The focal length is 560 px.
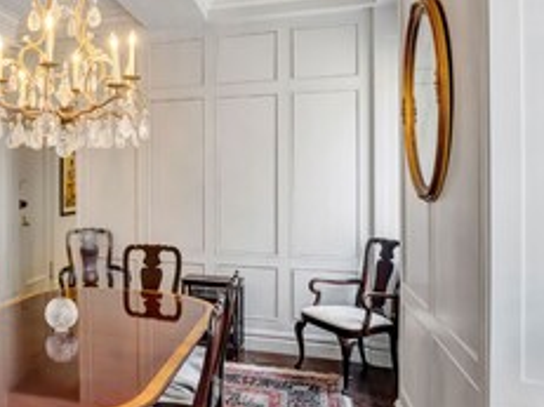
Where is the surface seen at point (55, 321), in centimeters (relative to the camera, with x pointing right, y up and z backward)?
(-101, -56, -245)

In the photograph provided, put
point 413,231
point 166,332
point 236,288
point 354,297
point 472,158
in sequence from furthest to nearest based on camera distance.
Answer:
point 354,297 > point 236,288 > point 413,231 > point 166,332 > point 472,158

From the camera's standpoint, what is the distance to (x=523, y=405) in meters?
1.92

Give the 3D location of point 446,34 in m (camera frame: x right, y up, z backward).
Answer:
(0.57, 0.62, -2.37)

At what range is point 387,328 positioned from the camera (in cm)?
416

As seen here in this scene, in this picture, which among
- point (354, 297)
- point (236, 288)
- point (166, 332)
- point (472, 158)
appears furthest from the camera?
point (354, 297)

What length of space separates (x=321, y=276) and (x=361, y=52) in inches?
72.6

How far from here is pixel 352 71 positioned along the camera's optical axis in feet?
16.3

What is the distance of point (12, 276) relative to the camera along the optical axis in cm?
528

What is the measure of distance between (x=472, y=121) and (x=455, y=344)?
2.67ft

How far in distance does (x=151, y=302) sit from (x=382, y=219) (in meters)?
2.36

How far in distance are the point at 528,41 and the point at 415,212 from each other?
1313mm

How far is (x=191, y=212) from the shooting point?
5.11m

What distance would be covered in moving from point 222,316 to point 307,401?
6.11 feet

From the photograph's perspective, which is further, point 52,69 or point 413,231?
point 413,231

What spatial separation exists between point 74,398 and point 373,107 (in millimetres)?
3778

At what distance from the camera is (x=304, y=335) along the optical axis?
500cm

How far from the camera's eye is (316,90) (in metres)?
4.98

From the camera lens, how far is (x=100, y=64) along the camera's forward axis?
249 centimetres

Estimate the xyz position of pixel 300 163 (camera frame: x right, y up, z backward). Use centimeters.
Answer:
(14, 34, -502)

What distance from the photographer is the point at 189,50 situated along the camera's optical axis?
507 centimetres

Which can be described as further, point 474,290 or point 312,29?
point 312,29

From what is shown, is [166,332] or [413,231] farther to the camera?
[413,231]
